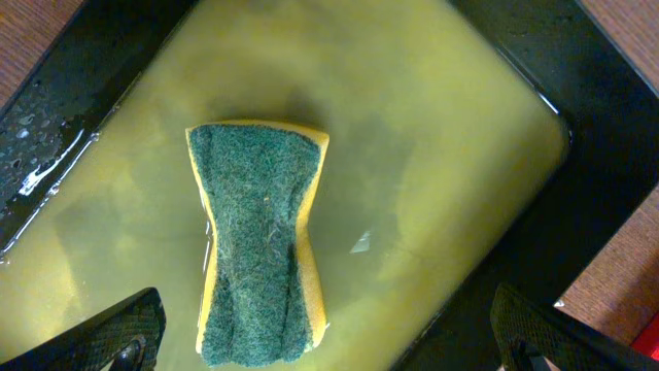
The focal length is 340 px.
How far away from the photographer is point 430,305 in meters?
0.17

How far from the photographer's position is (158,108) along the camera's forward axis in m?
0.14

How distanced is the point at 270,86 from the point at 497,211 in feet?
0.40

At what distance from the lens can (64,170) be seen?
5.22 inches

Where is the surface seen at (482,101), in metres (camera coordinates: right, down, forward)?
(0.071, -0.039, 0.155)

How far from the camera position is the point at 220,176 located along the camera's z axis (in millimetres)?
117

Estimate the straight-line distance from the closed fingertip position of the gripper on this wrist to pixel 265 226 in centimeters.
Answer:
4.0

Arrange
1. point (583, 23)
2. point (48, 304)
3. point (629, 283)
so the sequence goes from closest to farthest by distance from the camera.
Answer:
point (583, 23) → point (48, 304) → point (629, 283)

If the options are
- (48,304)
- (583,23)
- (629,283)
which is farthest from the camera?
(629,283)

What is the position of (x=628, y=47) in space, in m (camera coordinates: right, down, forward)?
(0.149, -0.069, 0.166)

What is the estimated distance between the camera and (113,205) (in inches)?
5.44

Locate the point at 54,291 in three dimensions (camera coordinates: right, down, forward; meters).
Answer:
(-0.117, 0.044, 0.140)

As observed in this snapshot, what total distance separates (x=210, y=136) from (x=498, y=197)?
13.5 centimetres

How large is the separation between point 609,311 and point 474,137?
136mm

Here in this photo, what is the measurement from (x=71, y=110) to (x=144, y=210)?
4.6 centimetres

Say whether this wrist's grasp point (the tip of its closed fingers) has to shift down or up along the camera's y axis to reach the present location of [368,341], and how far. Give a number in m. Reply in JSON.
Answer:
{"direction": "down", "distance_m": 0.043}

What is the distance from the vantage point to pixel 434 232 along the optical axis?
0.529 feet

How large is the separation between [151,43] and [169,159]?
0.04 meters

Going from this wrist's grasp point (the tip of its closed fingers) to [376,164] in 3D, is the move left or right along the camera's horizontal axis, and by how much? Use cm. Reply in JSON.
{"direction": "right", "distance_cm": 2.2}

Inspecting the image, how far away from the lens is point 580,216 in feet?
0.46

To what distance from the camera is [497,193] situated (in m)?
0.16

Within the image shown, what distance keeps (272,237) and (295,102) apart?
0.192 ft

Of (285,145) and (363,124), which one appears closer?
(285,145)

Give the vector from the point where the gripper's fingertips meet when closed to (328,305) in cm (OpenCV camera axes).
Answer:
(0.0, 2.3, 6.4)

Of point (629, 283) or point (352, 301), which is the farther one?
point (629, 283)

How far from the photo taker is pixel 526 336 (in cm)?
8.0

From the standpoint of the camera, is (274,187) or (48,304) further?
(48,304)
